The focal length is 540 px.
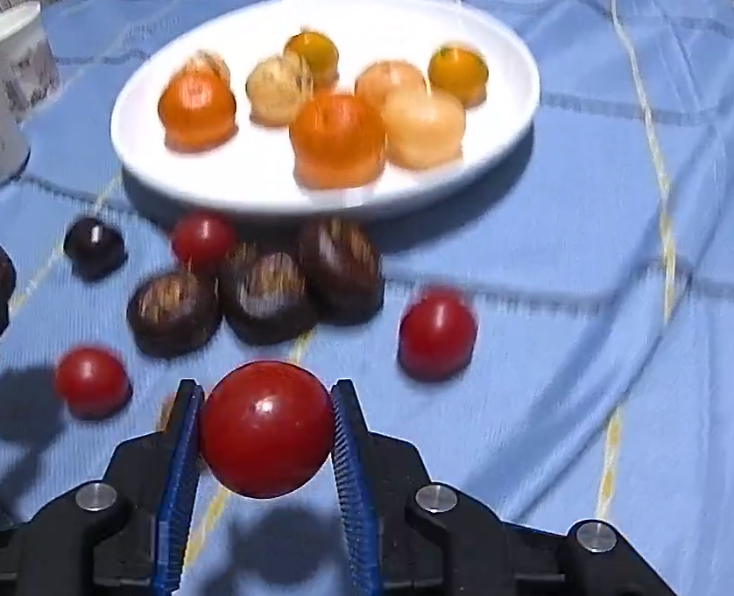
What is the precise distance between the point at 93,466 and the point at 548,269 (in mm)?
213

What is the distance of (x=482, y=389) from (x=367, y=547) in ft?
0.451

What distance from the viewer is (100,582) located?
0.058m

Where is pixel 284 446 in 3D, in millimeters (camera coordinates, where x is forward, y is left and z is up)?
(103, 16, -29)

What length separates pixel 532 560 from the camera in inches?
2.83

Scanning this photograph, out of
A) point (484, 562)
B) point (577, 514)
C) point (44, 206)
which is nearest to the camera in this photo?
point (484, 562)

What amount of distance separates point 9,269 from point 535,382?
197 millimetres

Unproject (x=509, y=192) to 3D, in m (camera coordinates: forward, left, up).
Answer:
(0.270, -0.075, 0.053)

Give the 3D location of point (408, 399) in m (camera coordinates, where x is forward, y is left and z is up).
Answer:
(0.203, -0.016, -0.039)

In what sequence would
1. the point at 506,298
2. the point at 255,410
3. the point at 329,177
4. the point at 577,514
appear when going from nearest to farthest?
the point at 255,410 → the point at 577,514 → the point at 506,298 → the point at 329,177

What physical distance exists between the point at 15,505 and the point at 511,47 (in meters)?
0.362

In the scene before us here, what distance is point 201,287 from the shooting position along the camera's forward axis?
8.56 inches

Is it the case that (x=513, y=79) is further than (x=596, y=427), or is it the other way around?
(x=513, y=79)

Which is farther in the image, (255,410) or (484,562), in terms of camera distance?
(255,410)

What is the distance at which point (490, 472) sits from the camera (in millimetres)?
181

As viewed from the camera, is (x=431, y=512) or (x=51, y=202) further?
(x=51, y=202)

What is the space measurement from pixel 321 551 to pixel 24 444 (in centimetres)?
13.6

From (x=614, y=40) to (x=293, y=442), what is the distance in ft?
1.368

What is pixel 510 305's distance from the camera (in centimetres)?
22.8

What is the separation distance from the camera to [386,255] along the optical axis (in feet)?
0.817

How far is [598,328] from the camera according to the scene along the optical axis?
0.206 m

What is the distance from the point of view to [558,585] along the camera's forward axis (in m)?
0.068

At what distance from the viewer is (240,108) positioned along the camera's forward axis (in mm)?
322
